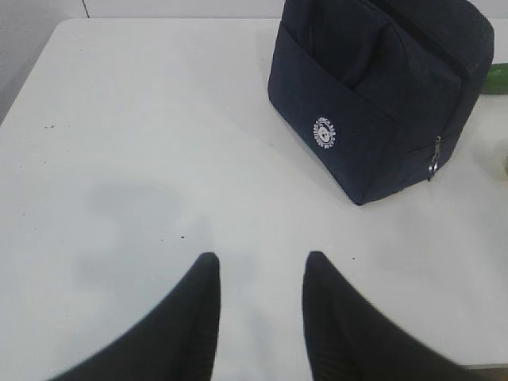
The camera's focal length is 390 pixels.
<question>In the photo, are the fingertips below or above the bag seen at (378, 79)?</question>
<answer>Below.</answer>
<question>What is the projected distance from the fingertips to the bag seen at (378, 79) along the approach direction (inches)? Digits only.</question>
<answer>10</answer>
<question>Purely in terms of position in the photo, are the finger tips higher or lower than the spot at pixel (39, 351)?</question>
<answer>Higher.</answer>
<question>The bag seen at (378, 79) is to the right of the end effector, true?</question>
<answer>Yes.</answer>
